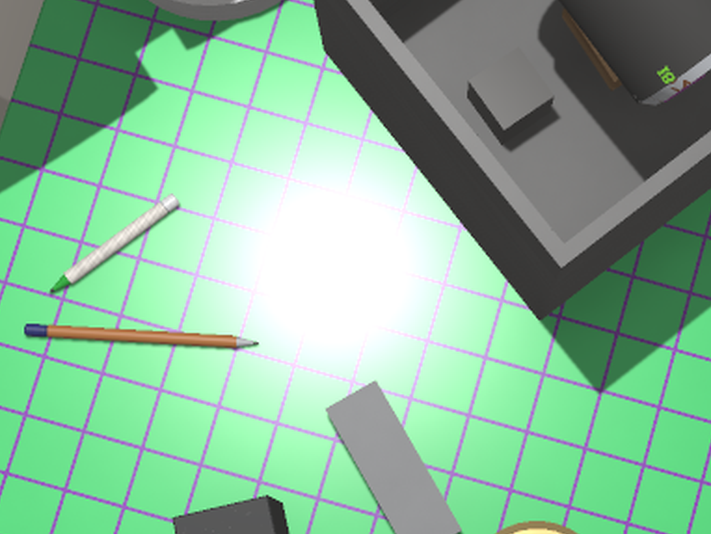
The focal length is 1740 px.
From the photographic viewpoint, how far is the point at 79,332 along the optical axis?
982mm

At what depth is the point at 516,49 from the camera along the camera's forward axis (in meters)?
0.969

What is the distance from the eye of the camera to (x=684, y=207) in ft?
3.203

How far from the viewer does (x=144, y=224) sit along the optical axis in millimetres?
991

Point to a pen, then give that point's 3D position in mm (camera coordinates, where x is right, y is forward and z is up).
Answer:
(116,242), at (-133, 989, 13)

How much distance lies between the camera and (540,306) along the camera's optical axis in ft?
3.081

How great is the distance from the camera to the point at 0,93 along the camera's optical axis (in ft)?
4.793
